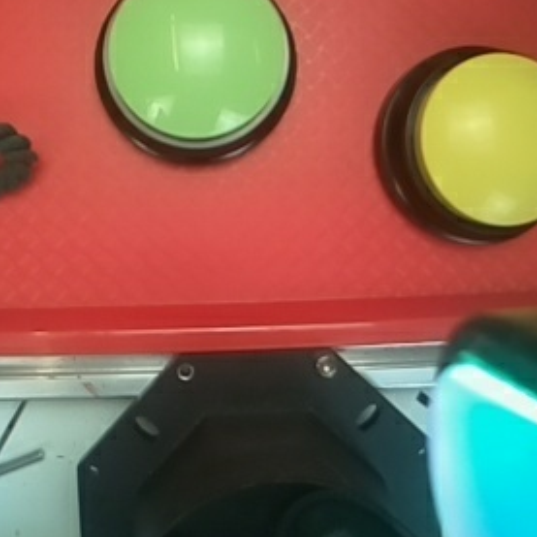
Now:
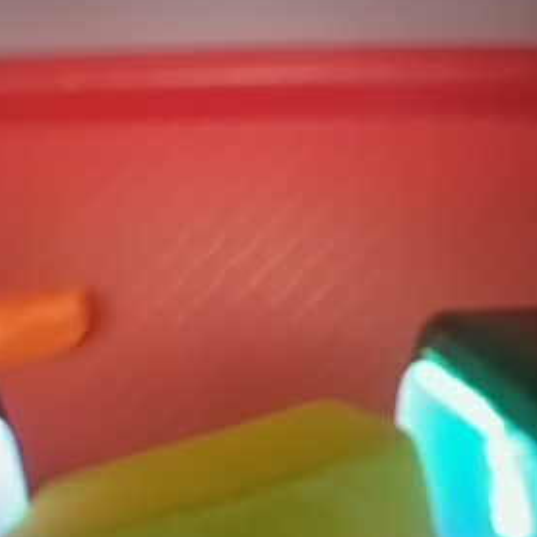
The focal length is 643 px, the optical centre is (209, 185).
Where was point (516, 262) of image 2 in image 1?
out of view
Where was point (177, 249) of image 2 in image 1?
out of view
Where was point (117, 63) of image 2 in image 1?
out of view
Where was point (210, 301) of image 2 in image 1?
out of view
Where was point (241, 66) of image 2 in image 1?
out of view
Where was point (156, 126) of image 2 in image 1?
out of view
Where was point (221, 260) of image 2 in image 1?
out of view
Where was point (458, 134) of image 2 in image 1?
out of view
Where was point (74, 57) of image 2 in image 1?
out of view
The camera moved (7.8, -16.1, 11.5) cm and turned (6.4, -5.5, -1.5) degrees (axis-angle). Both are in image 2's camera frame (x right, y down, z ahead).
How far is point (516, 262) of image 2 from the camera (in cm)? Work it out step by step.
Same point in image 1: out of view, so can't triangulate
Depth by eye ≈ 19.3 cm
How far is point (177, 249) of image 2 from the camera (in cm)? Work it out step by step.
Same point in image 1: out of view, so can't triangulate
Depth by eye ≈ 20.0 cm
